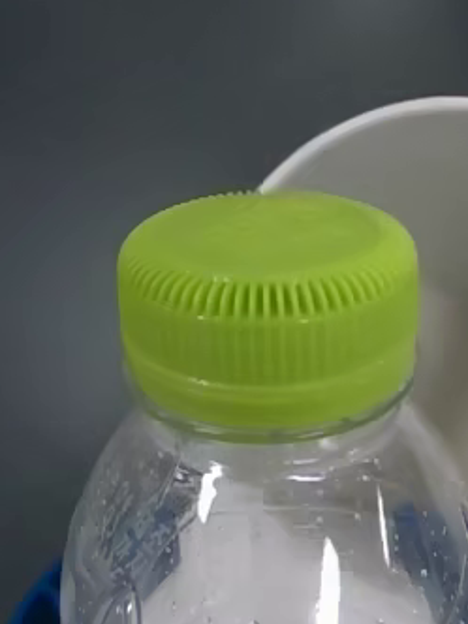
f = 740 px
Q: camera to the point at (x=70, y=273) distance pls
(in feet) Digits only.
A: 4.3
Q: Find the depth of the point at (x=115, y=136). (in feet) Digits only.
A: 4.4
Q: Tell me how far into the scene the point at (x=235, y=87) sits, measured from the camera. (in feet) Digits only.
A: 4.4
Q: the depth at the point at (x=465, y=249), in feet? Digits only.
A: 1.4
Q: Along the viewing direction, how far away is the point at (x=89, y=373), in feet? Digits only.
A: 4.2
